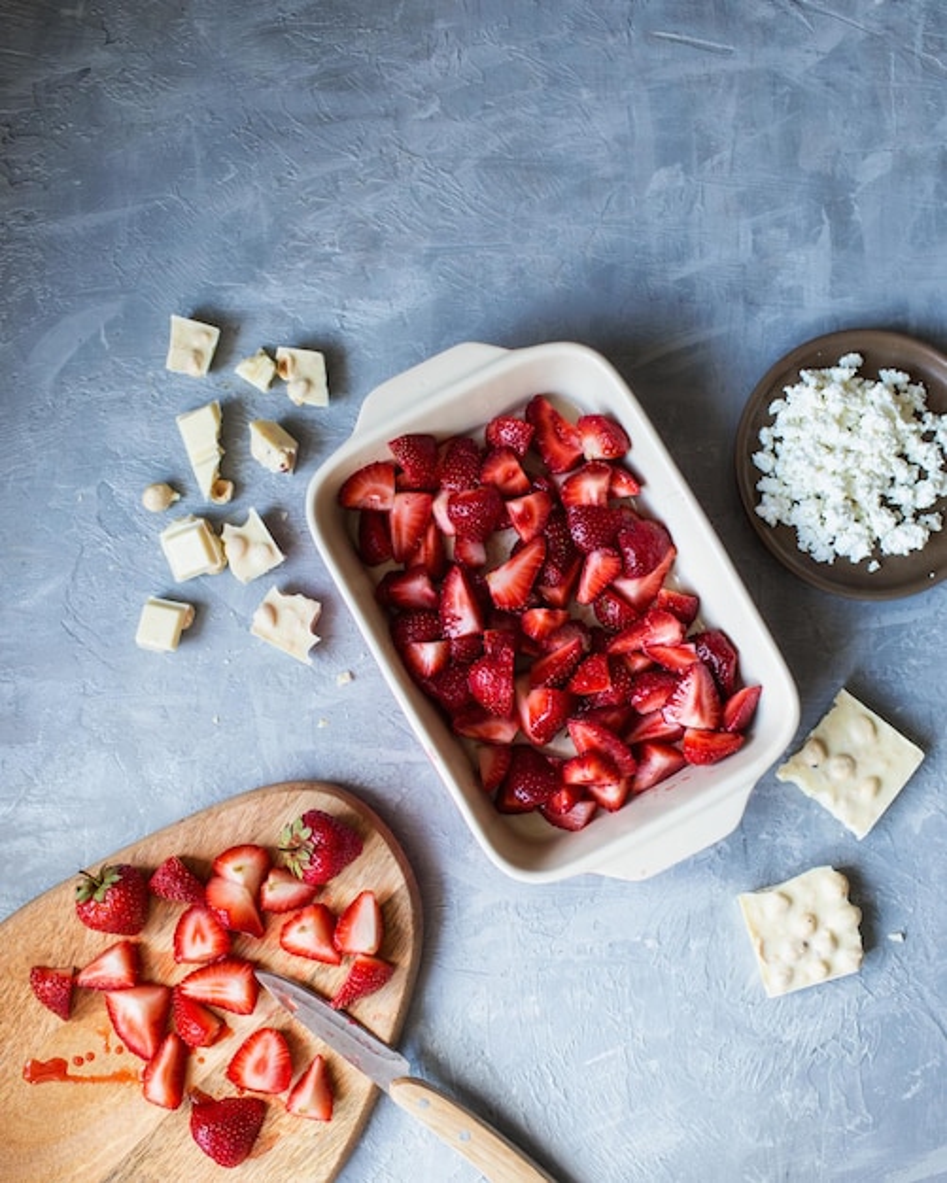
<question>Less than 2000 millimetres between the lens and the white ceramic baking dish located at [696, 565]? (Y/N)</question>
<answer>Y</answer>
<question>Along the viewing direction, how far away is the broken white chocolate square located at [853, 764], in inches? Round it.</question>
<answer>about 32 inches</answer>
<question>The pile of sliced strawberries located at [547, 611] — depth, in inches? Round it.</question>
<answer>about 31 inches</answer>
